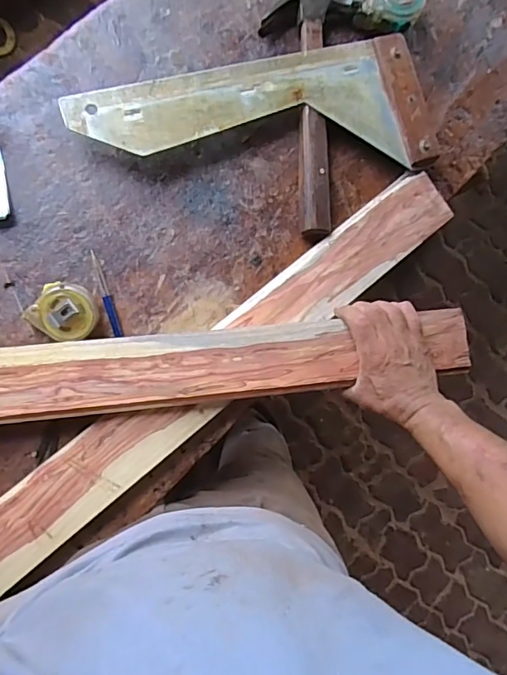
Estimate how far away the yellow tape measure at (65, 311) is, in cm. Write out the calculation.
Opposite edges: (23, 314), (99, 314)
Actual size ≈ 8.6 cm
Apparent size = 99 - 23 = 76 px
Focal length ≈ 490 px
Distance from the camera = focal length · actual size / apparent size = 490 · 8.6 / 76 = 55.4 cm
